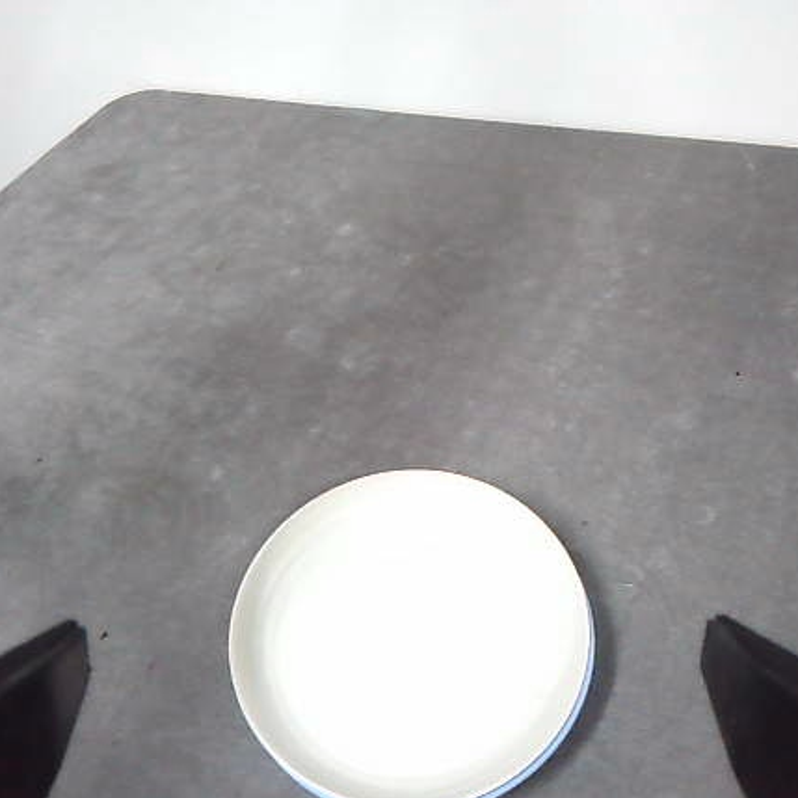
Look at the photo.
How wide is the white plate @ <575, 704>, so I know how far to open the claw?
Answer: Roughly 20.3 cm.
Looking at this photo, what's the depth of the white plate @ <575, 704>?
Answer: Close to 43.5 cm.
